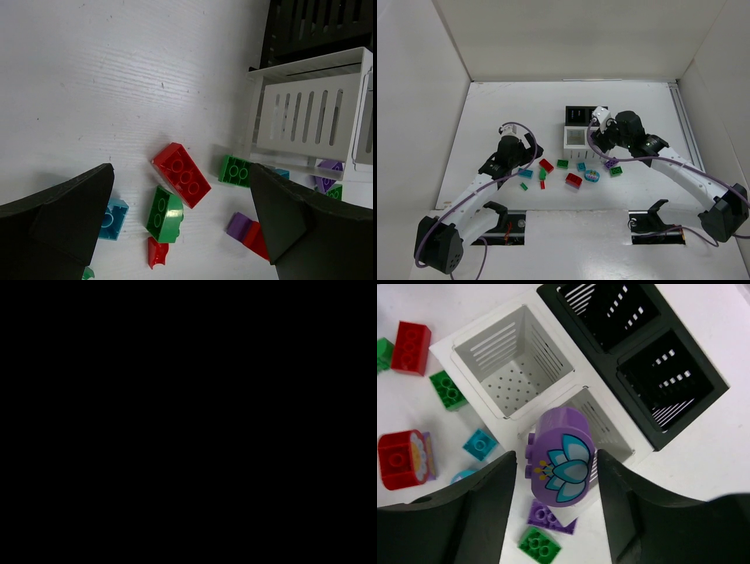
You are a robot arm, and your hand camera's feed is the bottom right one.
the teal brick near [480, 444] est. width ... 3cm
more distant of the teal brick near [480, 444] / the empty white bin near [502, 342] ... The teal brick
